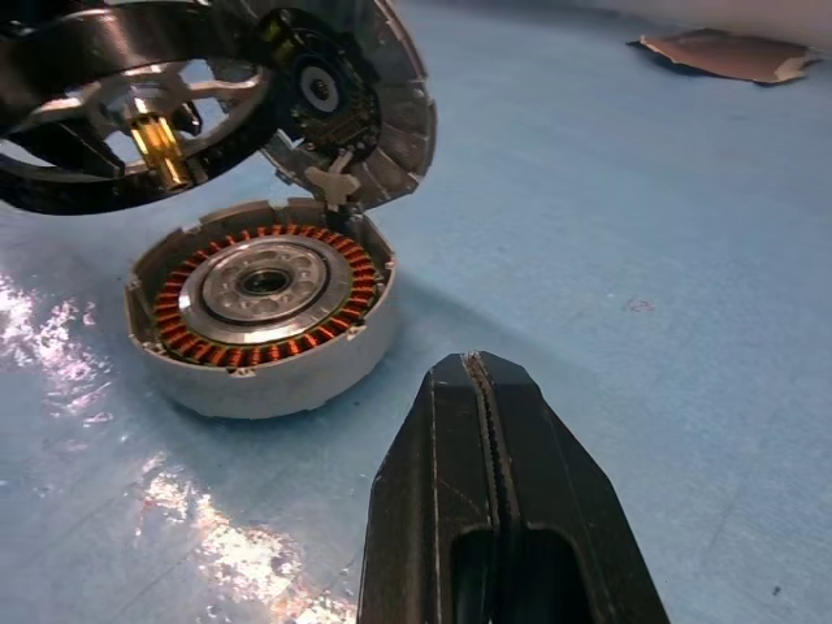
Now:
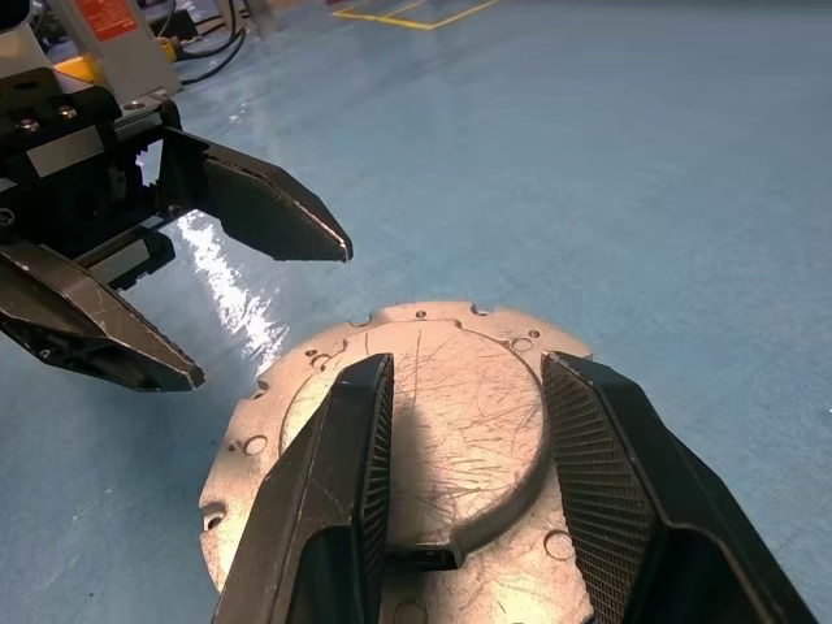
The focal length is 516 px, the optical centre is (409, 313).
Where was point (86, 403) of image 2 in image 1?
out of view
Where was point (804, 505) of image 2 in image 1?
[482, 287]
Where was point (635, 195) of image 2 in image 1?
hidden
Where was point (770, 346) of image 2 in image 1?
[473, 217]
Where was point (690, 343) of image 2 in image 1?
[430, 219]
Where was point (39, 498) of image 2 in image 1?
out of view
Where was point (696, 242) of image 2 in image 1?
[437, 164]
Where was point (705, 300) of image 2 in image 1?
[440, 196]
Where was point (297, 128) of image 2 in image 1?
hidden
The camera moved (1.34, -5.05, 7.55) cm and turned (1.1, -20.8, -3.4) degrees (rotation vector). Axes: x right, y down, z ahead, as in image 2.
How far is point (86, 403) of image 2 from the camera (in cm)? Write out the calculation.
Same point in image 1: out of view, so can't triangulate
Depth by eye ≈ 22.3 cm
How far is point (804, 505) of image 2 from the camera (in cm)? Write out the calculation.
Same point in image 1: (482, 287)
Lens distortion: small
Without the rotation = (482, 287) rotated by (-1.1, 20.8, 3.4) degrees = (694, 305)
Parallax in y = 305 - 505 = -200 px
Pixels from centre = 305 - 313 = -8 px
Depth = (focal length × move down - pixels from centre × move ahead) / parallax = (516 × (-5.05) - (-8) × 7.55) / (-200) = (-2605.8 - (-60.4)) / (-200) = -2545.4 / (-200) = 12.7 cm
